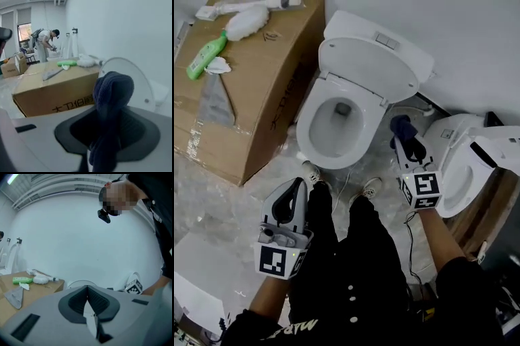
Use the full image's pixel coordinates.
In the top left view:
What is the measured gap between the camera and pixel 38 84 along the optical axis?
1.656 feet

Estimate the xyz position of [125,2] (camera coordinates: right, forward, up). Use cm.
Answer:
(22.6, 27.3, 55.6)

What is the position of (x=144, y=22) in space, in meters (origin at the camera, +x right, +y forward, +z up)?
(0.302, 0.242, 0.338)

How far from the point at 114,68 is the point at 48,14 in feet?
12.76

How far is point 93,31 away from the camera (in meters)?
0.78

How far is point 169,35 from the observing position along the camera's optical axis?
0.526 feet

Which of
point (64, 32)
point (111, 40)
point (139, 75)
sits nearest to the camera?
point (139, 75)

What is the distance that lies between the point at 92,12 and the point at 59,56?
193.1 cm

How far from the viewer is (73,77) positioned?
0.54 metres

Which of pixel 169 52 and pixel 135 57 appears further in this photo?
pixel 135 57

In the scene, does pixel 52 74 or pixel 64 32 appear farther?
pixel 64 32

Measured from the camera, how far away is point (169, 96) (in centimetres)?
26.0

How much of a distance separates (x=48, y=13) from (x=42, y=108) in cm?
377.8

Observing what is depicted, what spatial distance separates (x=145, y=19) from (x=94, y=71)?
0.49m

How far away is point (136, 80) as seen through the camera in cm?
20.1

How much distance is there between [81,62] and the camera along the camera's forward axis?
2.257ft

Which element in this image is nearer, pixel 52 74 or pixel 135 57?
pixel 135 57

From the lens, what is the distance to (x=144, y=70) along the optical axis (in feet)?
1.19

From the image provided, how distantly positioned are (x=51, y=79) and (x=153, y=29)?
0.70 m

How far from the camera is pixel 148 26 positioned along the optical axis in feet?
0.76

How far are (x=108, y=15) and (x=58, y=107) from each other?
2.836ft

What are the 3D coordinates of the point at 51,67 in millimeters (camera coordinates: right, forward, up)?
(-348, 758, 173)

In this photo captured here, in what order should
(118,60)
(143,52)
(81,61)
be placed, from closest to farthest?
(118,60) < (143,52) < (81,61)
